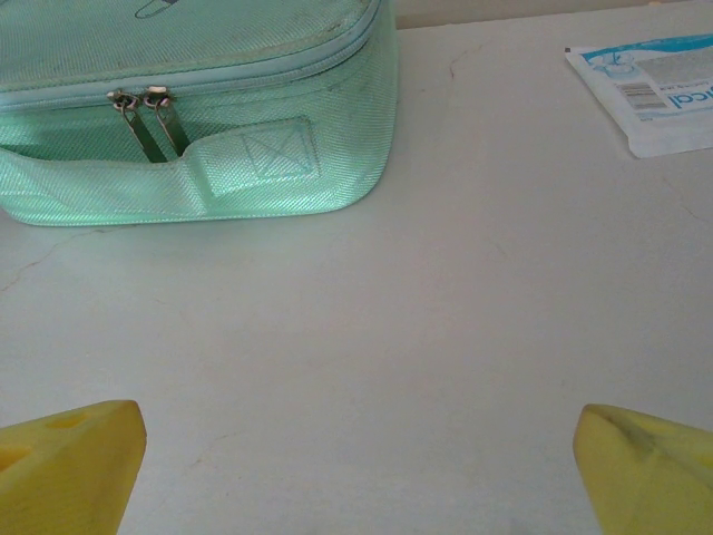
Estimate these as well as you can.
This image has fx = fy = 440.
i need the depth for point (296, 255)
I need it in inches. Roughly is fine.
9 in
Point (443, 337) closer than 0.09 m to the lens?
no
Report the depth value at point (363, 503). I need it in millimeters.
144 mm
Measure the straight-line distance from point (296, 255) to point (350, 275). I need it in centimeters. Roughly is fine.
3 cm
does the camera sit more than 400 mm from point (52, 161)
no
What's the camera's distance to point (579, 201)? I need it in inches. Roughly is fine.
8 in
